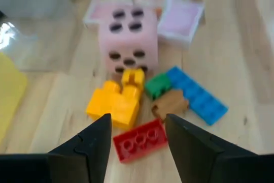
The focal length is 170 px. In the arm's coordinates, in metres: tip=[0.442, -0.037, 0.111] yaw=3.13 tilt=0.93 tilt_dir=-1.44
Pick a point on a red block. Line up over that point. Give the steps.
Red block: at (139, 142)
Going straight down, the gripper lands at: (151, 154)
Offset right in the image ~ -0.013 m
Offset up in the image ~ 0.014 m
Image right, in the arm's axes = (cos(yaw), sin(yaw)) = (cos(3.13), sin(3.13)) = (-1.000, 0.012)
Image up, in the arm's axes = (-sin(yaw), cos(yaw)) = (-0.012, -1.000)
Move = offset right * image right + offset up * image up = -0.013 * (-1.000, 0.012) + 0.014 * (-0.012, -1.000) = (0.013, -0.014) m
Goal = tip + move = (0.442, -0.037) + (0.013, -0.014) = (0.455, -0.051) m
Distance to move = sqrt(0.013**2 + (-0.014)**2) = 0.019 m
Already lined up (within 0.02 m)? 0.019 < 0.02, so yes
